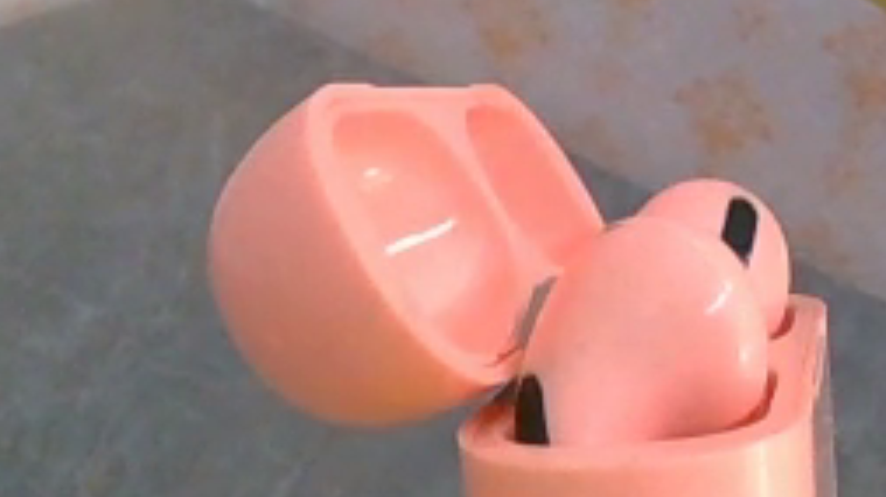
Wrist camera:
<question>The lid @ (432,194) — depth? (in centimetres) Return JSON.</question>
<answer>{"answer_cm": 9.0}</answer>
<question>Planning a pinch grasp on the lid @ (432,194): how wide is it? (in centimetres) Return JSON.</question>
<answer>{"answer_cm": 2.0}</answer>
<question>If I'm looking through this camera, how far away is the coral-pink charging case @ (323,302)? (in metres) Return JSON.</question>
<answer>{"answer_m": 0.078}</answer>
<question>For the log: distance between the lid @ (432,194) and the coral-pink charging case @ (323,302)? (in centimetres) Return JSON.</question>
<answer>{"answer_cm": 1.4}</answer>
